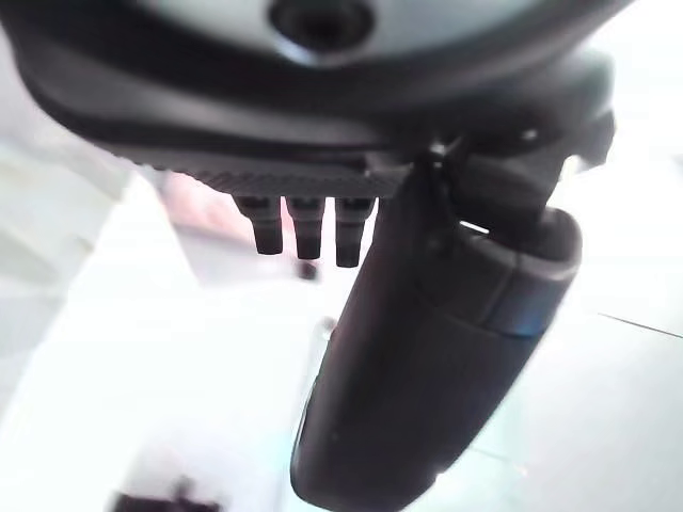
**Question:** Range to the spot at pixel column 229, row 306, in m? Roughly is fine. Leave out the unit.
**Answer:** 0.76

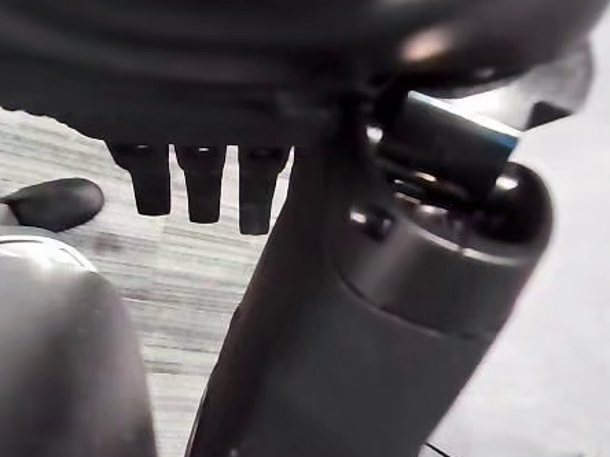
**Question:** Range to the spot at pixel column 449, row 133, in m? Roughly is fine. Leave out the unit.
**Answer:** 0.05

